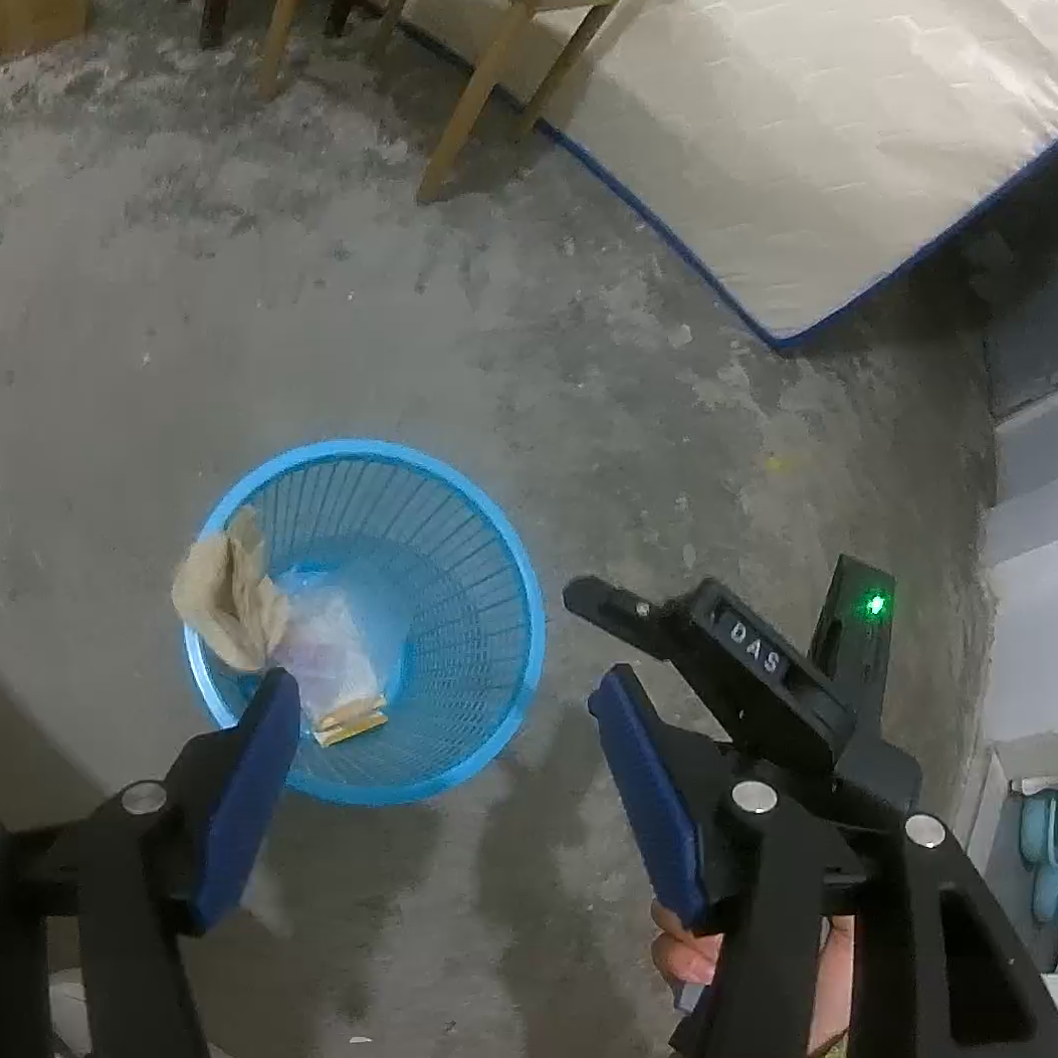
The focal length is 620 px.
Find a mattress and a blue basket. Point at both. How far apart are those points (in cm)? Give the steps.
Mattress: pixel (825, 70), depth ≈ 65.1 cm
Blue basket: pixel (434, 574), depth ≈ 54.4 cm
Gap across the image ≈ 100.0 cm
Depth gap = 65.1 - 54.4 = 10.7 cm
Total distance = sqrt(gap across the image^2 + depth gap^2) = sqrt(100.0^2 + 10.7^2) = 100.6 cm
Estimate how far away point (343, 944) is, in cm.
51.4
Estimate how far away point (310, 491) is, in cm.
47.3
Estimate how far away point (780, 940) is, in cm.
5.2
